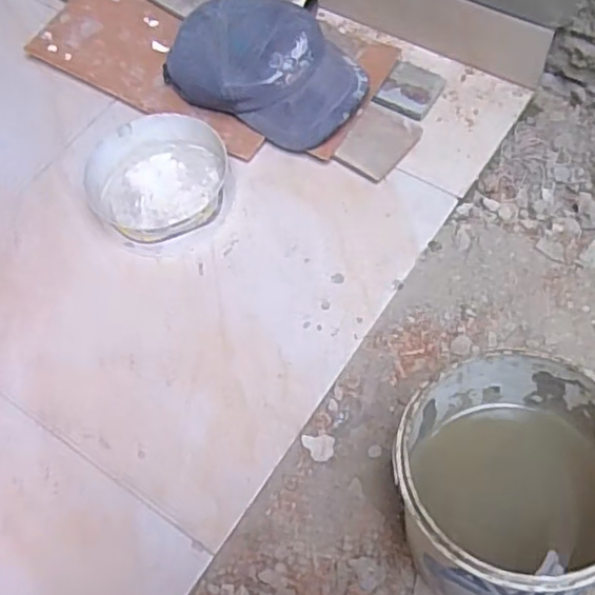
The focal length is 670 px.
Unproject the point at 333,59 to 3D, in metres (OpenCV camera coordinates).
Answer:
(0.045, -0.297, 0.831)

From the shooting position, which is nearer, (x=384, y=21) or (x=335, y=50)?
(x=335, y=50)

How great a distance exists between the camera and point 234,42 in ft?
2.696

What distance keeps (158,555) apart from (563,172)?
64.3 centimetres

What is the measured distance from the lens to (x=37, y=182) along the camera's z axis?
0.879m

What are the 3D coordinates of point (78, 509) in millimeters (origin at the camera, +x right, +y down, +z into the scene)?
(-221, 214, 680)

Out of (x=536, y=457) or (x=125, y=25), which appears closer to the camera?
(x=536, y=457)

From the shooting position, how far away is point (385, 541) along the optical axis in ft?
2.120

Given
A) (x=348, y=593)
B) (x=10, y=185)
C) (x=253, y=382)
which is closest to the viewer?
(x=348, y=593)

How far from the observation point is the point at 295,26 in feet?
2.718

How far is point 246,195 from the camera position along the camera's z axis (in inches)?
32.66

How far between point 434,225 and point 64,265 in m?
0.447

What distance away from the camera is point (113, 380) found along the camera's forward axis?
0.740 metres

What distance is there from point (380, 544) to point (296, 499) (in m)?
0.093

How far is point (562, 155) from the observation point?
833mm

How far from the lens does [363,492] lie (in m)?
0.663

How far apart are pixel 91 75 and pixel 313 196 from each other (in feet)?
1.209

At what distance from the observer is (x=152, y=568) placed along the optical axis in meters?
0.651

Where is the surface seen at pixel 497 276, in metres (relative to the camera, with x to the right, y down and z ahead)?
(0.231, -0.024, 0.762)

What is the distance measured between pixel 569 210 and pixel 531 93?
174mm

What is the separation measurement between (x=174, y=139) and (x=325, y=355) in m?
0.351

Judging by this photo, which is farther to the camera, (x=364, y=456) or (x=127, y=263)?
(x=127, y=263)

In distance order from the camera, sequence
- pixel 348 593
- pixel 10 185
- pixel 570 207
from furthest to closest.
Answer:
pixel 10 185
pixel 570 207
pixel 348 593
